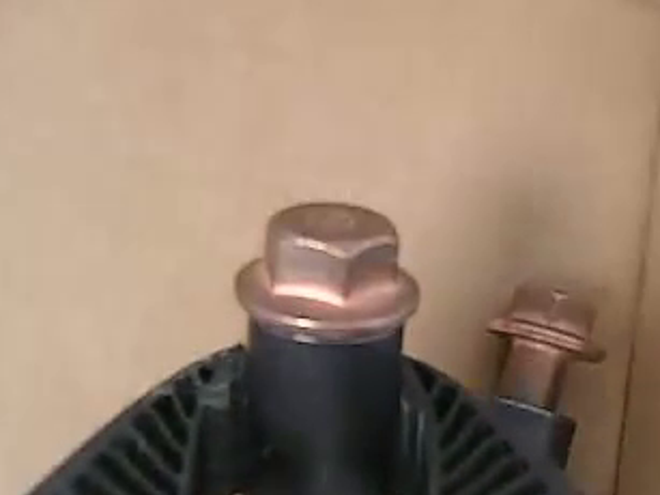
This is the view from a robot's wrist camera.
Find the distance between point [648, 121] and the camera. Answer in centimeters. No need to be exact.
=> 23 cm
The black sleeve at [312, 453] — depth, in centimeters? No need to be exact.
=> 11 cm
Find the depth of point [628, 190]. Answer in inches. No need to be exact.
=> 9 in
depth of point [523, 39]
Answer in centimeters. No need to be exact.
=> 23 cm
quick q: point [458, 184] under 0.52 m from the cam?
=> yep
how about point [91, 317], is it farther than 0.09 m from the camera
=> yep
